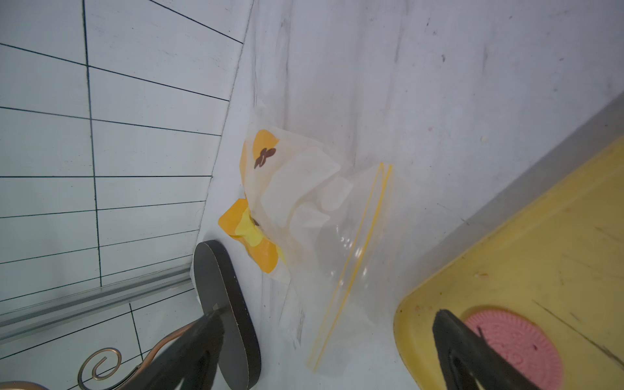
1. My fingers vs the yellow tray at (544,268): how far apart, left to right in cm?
10.6 centimeters to the right
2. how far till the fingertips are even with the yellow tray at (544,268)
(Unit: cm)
1.6 centimeters
